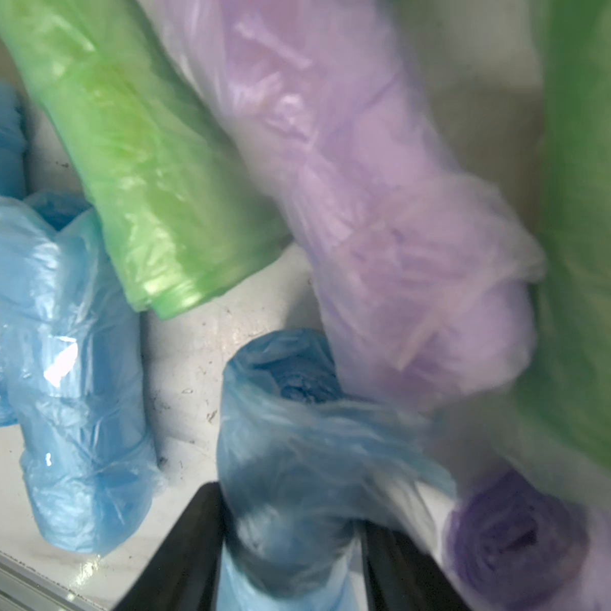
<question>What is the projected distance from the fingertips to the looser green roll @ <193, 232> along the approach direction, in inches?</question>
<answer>0.2 in</answer>
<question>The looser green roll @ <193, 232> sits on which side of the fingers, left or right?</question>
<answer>Left</answer>
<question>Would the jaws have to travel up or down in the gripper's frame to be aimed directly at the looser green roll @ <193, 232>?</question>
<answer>Up</answer>
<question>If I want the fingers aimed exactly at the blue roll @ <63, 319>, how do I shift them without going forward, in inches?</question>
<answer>Left by 2.4 in; up by 1.7 in</answer>
